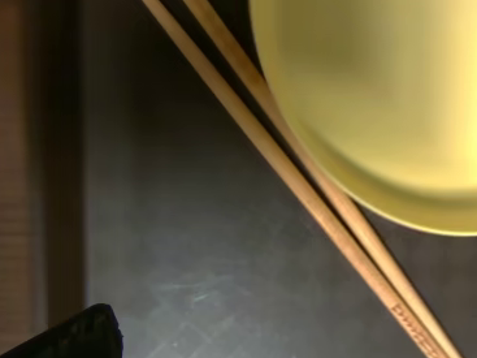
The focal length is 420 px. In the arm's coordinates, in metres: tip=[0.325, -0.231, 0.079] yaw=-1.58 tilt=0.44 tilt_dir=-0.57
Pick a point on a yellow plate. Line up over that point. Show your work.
Yellow plate: pixel (467, 63)
Where the gripper would land: (249, 245)
Offset right in the image ≈ 0.098 m
Offset up in the image ≈ 0.080 m
Image right, in the arm's axes = (cos(yaw), sin(yaw)) = (cos(-1.58), sin(-1.58)) = (-0.009, -1.000)
Image up, in the arm's axes = (-sin(yaw), cos(yaw)) = (1.000, -0.009)
Move = offset right × image right + offset up × image up = 0.098 × (-0.009, -1.000) + 0.080 × (1.000, -0.009) = (0.079, -0.099) m
New position = tip + move = (0.325, -0.231) + (0.079, -0.099) = (0.404, -0.330) m
Distance to move = √(0.079² + (-0.099)²) = 0.127 m
Lined up before moving (within 0.02 m)? 0.127 ≥ 0.02, so no
